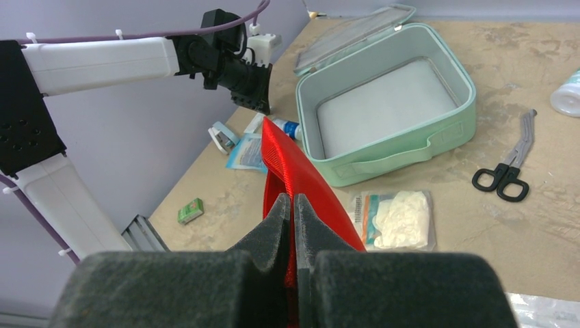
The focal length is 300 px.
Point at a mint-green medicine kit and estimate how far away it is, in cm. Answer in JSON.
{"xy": [385, 89], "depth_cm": 56.1}
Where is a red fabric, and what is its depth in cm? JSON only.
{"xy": [295, 178], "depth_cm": 15.3}
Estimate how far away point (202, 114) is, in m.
0.759
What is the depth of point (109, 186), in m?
0.671
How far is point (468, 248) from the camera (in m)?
0.369
